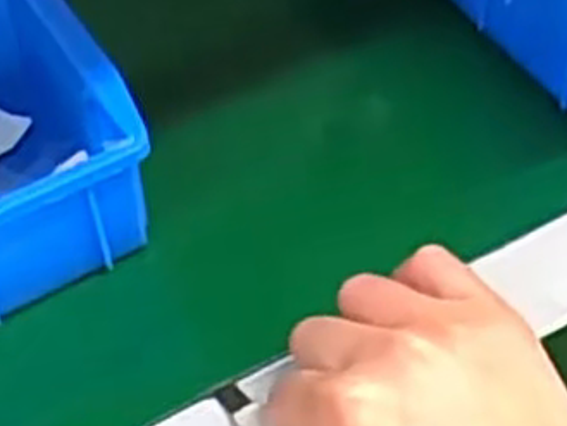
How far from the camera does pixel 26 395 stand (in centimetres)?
60.7

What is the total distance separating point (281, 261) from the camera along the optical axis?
0.629m

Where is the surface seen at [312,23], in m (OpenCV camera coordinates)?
(0.015, -0.101, 0.660)

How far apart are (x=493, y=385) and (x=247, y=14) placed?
0.347 metres

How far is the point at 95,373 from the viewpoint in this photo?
62.3 cm

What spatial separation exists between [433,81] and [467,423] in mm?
256

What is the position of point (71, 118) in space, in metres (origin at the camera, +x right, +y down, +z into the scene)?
(-0.087, -0.039, 0.505)

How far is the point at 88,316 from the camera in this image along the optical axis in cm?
61.3

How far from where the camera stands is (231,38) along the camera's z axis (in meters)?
0.679

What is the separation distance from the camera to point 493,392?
1.236 feet

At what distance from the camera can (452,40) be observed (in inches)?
23.29

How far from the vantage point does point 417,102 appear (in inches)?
23.38

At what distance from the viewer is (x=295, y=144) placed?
631 mm

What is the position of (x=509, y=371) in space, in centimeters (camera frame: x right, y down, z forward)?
(7.0, 4.9, 38.4)

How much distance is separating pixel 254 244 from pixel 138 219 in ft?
0.564
